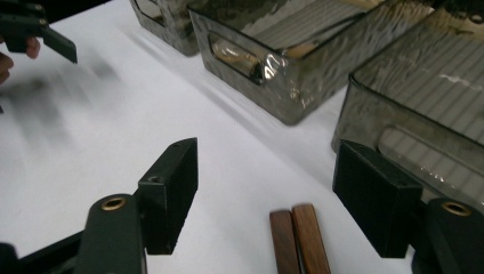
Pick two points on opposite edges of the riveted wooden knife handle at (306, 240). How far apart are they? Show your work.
Physical size ≈ 1.4 cm
Edges: (299, 242), (320, 237)
Size in the image = √((320 - 299)² + (242 - 237)²) = 22 px
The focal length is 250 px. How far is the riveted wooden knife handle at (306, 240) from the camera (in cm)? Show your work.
Distance = focal length × physical size / size in the image = 250 × 1.4 / 22 = 15.9 cm
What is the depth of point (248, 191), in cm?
20.1
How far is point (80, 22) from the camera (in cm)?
45.2
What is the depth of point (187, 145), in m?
0.09
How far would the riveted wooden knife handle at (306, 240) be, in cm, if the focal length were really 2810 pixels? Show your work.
Distance = focal length × physical size / size in the image = 2810 × 1.4 / 22 = 178.8 cm
